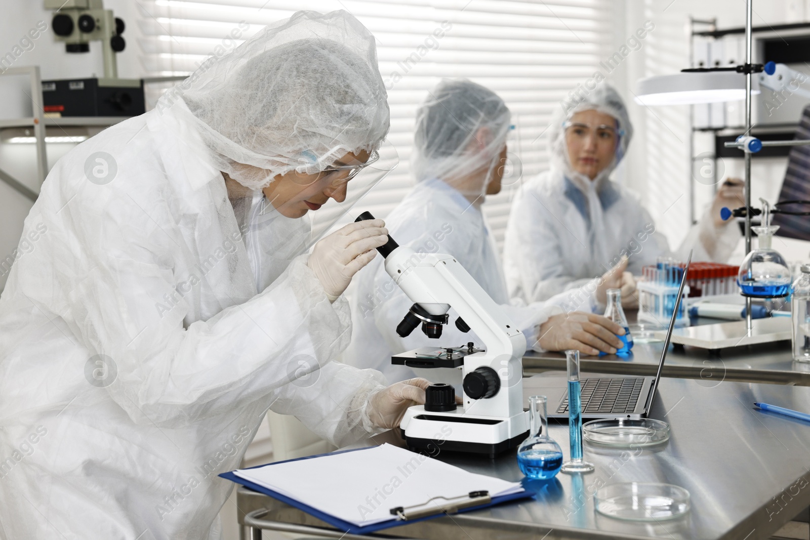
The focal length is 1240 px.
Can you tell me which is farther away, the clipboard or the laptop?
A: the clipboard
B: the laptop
B: the laptop
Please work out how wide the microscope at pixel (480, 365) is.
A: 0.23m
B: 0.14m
B: 0.14m
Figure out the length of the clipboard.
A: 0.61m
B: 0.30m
B: 0.30m
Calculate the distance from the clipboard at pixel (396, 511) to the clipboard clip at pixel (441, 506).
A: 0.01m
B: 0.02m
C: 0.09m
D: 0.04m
D: 0.04m
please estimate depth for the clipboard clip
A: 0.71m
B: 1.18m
B: 1.18m
